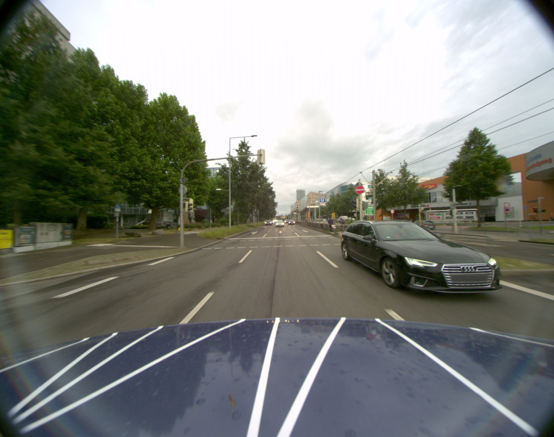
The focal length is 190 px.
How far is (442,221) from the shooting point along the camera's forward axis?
4090cm

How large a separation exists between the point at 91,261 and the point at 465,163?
3946cm

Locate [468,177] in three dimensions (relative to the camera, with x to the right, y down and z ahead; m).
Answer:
(25.53, -5.78, 26.12)

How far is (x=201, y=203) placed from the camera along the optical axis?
29.4 m

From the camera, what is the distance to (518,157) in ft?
168

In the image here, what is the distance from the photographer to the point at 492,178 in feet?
82.7

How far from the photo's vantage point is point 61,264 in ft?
25.7

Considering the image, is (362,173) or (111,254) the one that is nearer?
(111,254)

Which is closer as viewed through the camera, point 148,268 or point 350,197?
point 148,268

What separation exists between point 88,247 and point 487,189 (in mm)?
45417

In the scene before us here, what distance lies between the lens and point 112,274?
22.3 ft

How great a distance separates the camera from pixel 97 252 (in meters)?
10.3

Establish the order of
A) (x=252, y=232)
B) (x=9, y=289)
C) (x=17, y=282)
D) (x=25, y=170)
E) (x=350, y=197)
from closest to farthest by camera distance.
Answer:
(x=9, y=289) → (x=17, y=282) → (x=25, y=170) → (x=252, y=232) → (x=350, y=197)

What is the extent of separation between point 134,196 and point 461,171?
4132 cm

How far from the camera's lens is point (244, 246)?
1242 cm

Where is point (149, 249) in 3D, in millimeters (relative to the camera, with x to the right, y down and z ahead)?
(-7764, 1705, 11700)

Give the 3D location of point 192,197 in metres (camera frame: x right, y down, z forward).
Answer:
(-10.15, -2.70, 23.00)

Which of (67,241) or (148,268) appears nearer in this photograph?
(148,268)

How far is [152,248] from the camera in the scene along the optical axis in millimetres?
12106

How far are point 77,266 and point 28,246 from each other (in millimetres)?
5249

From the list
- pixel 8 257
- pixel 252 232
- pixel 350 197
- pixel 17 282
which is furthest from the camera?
pixel 350 197

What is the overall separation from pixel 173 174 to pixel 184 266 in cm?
1688

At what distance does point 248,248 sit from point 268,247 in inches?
46.3
